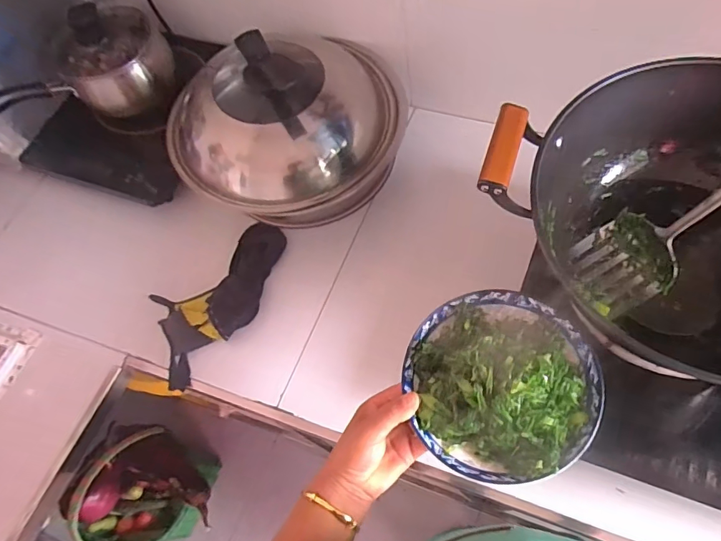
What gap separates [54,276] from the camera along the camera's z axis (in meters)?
1.090

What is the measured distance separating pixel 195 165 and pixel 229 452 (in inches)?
33.83

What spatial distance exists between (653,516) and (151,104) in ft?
4.272

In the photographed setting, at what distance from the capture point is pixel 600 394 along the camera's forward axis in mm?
391

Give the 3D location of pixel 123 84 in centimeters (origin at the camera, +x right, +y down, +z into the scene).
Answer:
(-37.7, -29.6, 85.7)

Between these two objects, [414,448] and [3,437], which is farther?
[3,437]

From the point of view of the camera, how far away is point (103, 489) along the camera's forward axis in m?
1.172

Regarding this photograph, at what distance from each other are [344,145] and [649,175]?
1.404 feet

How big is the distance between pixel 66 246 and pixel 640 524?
1.377 m

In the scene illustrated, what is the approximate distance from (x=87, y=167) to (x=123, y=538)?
88.3cm

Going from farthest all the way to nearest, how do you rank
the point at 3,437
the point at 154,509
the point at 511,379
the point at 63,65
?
the point at 154,509 > the point at 63,65 > the point at 3,437 > the point at 511,379

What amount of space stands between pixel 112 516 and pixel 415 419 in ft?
3.581

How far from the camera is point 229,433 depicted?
129.6cm

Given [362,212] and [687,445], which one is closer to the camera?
[687,445]

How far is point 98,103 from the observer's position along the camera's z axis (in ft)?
2.764

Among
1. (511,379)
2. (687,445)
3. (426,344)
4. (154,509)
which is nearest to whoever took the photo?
(511,379)

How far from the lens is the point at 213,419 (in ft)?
4.283

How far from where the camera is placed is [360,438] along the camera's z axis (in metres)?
0.401

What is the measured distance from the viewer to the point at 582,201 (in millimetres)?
526

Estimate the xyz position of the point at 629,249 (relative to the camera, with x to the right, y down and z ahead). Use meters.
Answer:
(0.240, -0.018, 0.394)

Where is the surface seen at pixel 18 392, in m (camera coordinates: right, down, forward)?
(-0.518, 0.193, 0.775)

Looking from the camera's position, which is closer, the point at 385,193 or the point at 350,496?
the point at 350,496

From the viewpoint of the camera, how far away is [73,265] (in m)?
1.102
